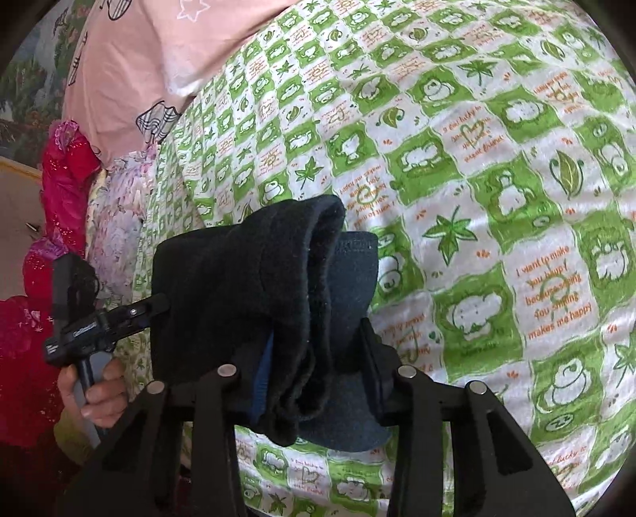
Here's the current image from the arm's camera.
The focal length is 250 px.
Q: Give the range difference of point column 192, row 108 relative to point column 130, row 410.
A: Roughly 33.7cm farther from the camera.
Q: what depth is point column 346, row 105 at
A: Somewhere near 18.4cm.
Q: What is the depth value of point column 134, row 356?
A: Close to 42.5cm.
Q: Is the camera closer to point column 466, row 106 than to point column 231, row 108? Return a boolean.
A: true
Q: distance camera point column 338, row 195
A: About 16.8cm.
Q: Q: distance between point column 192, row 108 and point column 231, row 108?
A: Close to 17.3cm.
